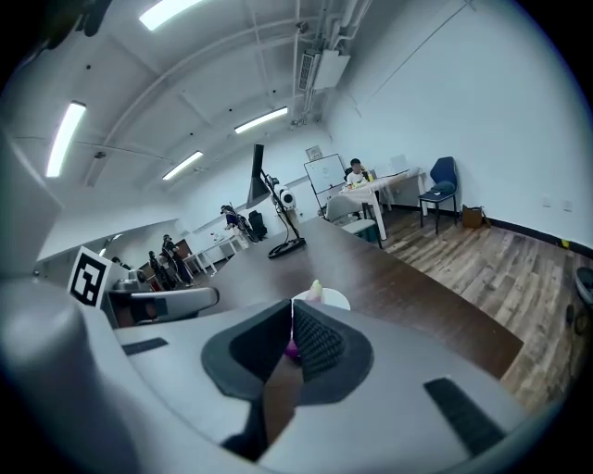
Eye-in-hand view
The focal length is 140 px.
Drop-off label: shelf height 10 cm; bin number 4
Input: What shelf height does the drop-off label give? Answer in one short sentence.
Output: The label gives a shelf height of 10 cm.
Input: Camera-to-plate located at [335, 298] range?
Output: 0.27 m
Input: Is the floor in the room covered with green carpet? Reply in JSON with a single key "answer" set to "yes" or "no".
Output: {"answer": "no"}
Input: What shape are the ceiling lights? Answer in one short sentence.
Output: The ceiling lights are long, thin rectangles.
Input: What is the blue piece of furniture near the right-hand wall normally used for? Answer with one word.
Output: Sitting
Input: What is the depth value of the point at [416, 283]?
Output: 0.20 m
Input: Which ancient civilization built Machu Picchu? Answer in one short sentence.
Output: The Inca civilization built Machu Picchu.
